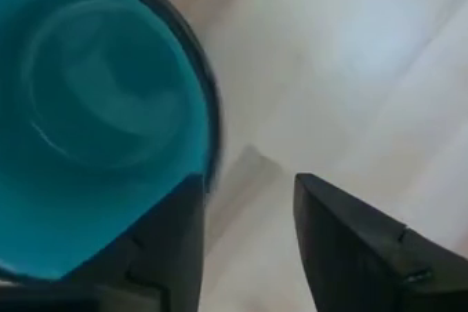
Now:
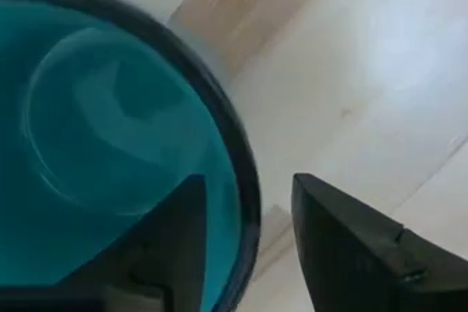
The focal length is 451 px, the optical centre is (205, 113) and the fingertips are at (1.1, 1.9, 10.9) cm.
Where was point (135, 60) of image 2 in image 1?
[125, 20]
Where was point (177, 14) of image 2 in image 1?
out of view
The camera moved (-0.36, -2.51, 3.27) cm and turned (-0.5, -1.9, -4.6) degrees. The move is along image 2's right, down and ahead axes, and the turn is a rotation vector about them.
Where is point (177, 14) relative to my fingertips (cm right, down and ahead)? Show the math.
In image 1: out of view, so can't triangulate
Depth ≈ 18.8 cm
Right of the camera = (x - centre x) × depth / focal length = (177 - 205) × 18.8 / 451 = -1.2 cm
Down from the camera = (y - centre y) × depth / focal length = (14 - 113) × 18.8 / 451 = -4.1 cm
From the fingertips = (right, down, depth) - fingertips = (-1.2, -4.1, 18.8) - (1.1, 1.9, 10.9) = (-2.3, -6.0, 7.9) cm
Would closing now pinch that exact spot? no
